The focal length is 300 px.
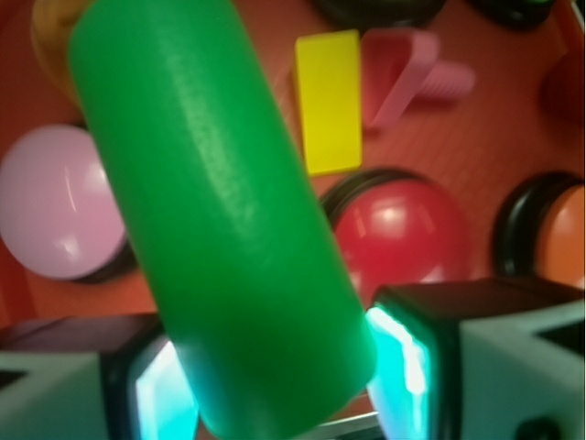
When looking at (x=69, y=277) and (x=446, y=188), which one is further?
(x=446, y=188)

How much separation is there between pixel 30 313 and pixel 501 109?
29.9cm

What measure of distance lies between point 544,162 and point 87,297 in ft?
0.923

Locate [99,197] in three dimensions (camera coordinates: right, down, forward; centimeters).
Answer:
(-8.3, -1.2, 13.6)

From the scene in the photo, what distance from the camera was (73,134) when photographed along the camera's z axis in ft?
0.440

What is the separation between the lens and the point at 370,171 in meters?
0.156

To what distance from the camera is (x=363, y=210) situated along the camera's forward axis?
0.451 feet

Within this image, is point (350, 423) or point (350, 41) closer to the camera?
point (350, 41)

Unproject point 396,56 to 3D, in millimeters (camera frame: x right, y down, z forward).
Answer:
(51, -72, 126)

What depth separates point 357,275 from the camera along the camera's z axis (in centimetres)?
14.0

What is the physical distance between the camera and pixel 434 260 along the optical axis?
0.140m

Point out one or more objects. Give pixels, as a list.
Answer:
- green cylinder (220,220)

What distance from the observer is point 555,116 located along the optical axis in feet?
0.552

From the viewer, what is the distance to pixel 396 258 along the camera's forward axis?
139mm

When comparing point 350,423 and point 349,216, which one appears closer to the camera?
point 349,216

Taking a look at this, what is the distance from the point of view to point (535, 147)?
0.169 meters

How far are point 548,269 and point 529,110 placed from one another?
95 millimetres

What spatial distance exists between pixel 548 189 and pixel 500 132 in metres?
0.042
